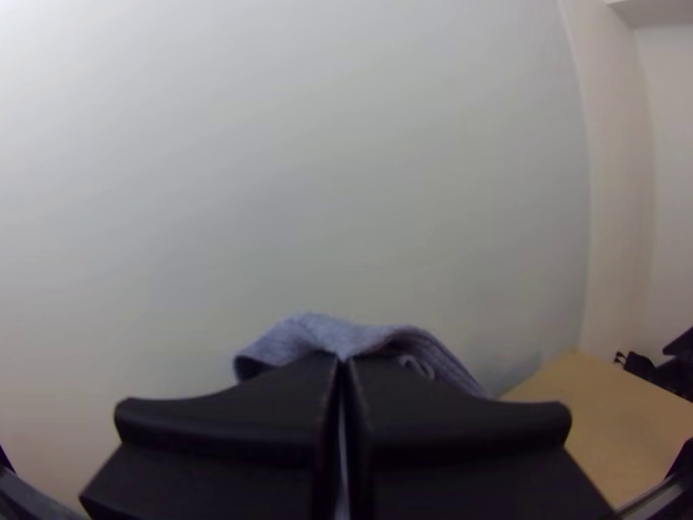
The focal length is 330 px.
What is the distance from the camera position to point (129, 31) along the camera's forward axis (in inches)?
13.81

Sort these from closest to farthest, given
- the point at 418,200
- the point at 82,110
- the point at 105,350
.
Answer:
the point at 82,110 → the point at 105,350 → the point at 418,200

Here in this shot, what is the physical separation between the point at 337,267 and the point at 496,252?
1.266 feet

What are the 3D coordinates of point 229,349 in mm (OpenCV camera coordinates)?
(-194, 147, 513)

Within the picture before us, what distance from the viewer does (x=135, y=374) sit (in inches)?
17.88

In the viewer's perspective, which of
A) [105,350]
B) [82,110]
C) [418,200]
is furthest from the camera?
[418,200]

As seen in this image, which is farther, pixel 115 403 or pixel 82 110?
pixel 115 403

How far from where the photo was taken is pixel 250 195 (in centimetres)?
48.5

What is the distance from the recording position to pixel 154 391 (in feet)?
1.546

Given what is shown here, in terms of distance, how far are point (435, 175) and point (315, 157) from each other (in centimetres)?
23.8

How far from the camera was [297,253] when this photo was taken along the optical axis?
531 mm

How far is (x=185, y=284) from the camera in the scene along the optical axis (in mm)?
469

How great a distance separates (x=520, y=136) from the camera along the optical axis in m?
0.680

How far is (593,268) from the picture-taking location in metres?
0.928

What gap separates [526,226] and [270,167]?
2.014 ft

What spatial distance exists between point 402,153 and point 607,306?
1151mm

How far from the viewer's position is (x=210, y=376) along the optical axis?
0.507m

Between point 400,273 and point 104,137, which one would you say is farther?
point 400,273

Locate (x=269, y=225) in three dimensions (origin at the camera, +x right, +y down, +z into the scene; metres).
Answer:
(-0.120, -0.053, 0.505)

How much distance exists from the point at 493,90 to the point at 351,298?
55.6 cm

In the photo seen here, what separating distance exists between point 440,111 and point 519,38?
1.309ft

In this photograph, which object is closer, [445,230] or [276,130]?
[276,130]

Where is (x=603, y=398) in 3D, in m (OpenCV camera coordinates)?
(0.571, 0.301, 0.521)
